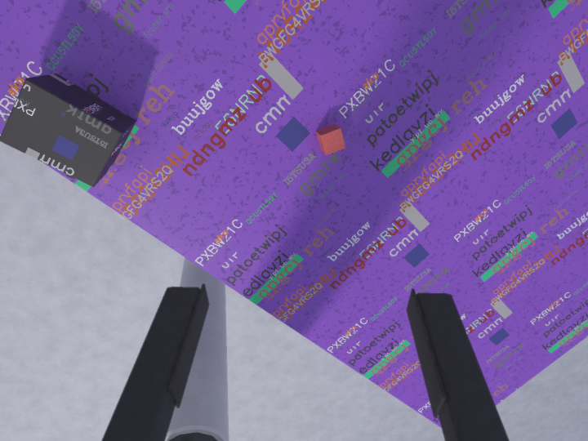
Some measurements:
Q1. How far is the fingertip position from the cube at pixel <331, 139>? Use mm. Tell me briefly.
A1. 219mm.

Q2. From the wrist camera view, is the box at pixel <66, 127> on the gripper's left side? Answer yes or no.
A2. Yes.

Q3. How far would the fingers have to move in a straight line to touch point <498, 308>? Use mm. Tell me briefly.
A3. 435mm.

Q4. Fingertips to point <517, 150>: how far? Use mm. Answer in a sentence.
A4. I estimate 350mm.

Q5. Would the gripper still be short of point <81, 59> after advancing 300mm in the direction it points? Answer yes or no.
A5. No.

Q6. please estimate depth for the box at pixel <66, 127>
Use mm. Answer in a sentence.
A6. I'd estimate 242mm.

Q7. Left/right offset of point <81, 59> with respect to the end effector? Use mm. Answer in a sentence.
A7. It comes to 168mm to the left.

